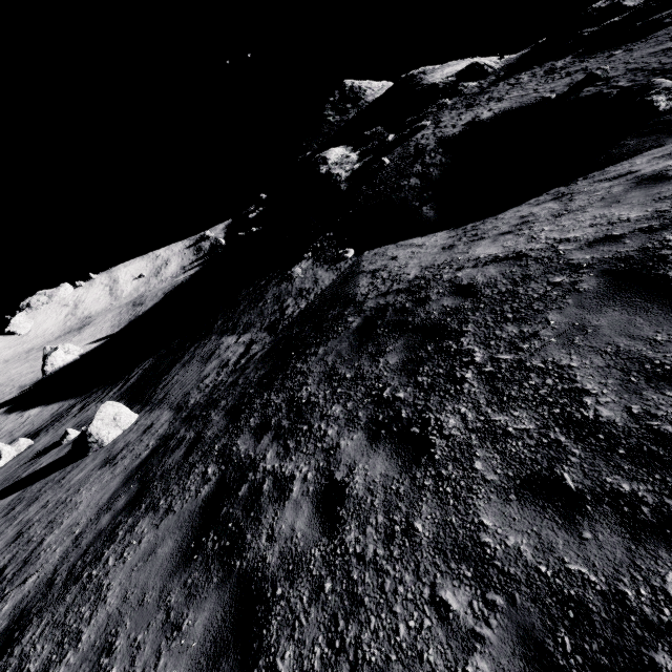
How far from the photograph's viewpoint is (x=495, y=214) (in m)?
10.4

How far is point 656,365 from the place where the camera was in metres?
2.85

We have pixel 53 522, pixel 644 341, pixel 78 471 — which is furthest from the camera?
pixel 78 471

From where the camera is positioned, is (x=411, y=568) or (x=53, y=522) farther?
(x=53, y=522)

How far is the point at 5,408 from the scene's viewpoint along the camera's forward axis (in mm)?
34188

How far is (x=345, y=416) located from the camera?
4.60 meters

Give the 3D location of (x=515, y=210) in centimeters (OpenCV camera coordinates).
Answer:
(507, -356, 952)

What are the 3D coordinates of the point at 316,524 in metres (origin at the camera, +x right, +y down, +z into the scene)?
(-0.19, 1.88, 3.36)

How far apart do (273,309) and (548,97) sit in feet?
50.2

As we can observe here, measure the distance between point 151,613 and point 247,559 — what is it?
1.18 metres

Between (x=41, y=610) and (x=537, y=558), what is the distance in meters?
6.23

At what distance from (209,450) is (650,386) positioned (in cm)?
590

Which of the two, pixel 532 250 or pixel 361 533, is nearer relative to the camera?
pixel 361 533

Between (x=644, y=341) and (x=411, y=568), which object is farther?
(x=644, y=341)

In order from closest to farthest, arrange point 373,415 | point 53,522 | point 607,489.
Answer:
point 607,489, point 373,415, point 53,522

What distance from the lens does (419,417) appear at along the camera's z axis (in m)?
3.84

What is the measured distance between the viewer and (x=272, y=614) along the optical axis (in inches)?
112

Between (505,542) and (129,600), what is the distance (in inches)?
163

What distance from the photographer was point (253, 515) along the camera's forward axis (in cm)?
396

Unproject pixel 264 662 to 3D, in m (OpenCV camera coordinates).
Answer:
(-0.55, 2.49, 2.56)

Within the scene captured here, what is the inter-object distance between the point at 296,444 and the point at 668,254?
5.08 m

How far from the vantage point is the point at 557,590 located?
2.02 meters

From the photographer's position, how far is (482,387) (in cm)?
371
